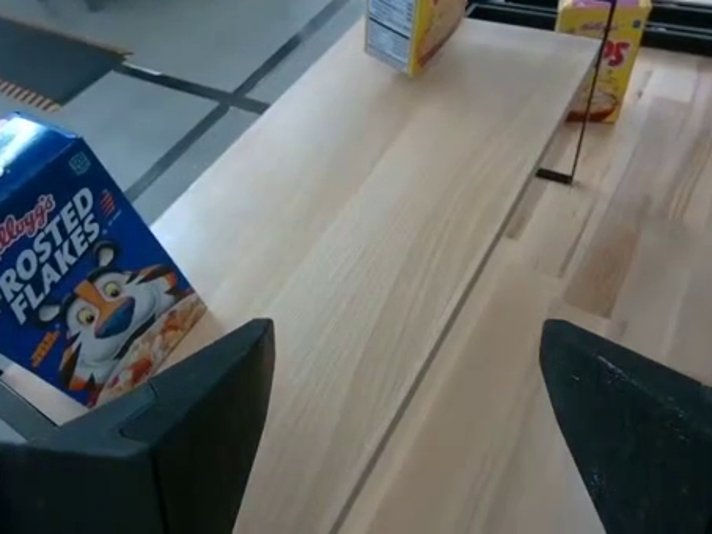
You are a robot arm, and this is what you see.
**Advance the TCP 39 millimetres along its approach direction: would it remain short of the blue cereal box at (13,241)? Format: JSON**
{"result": true}

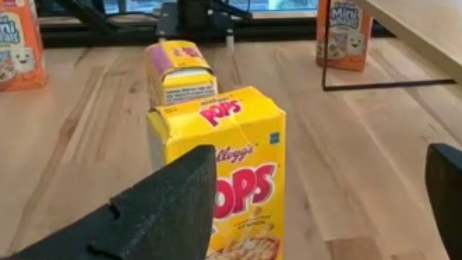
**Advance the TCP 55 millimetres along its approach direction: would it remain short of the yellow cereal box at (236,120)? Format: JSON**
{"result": true}

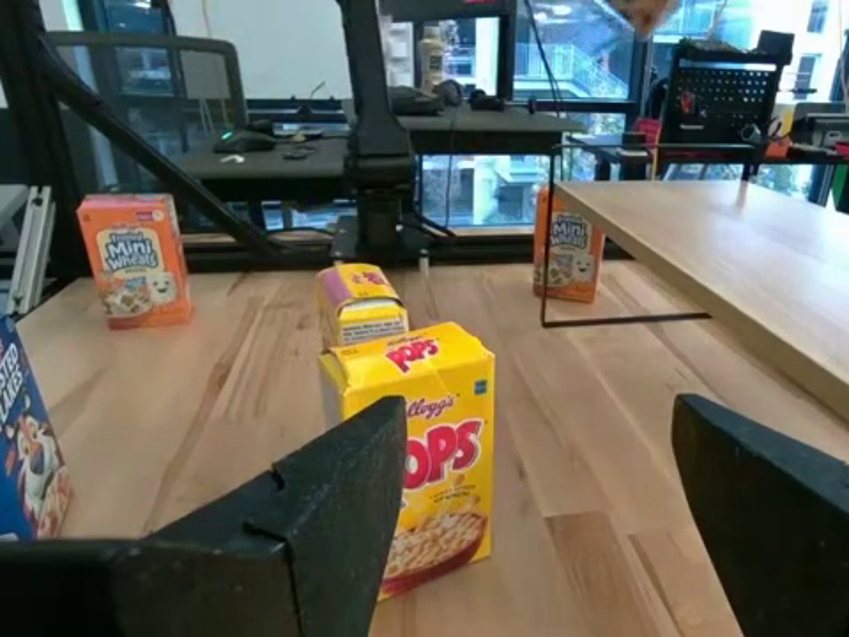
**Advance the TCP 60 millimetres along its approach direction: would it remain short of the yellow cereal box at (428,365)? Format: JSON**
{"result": true}

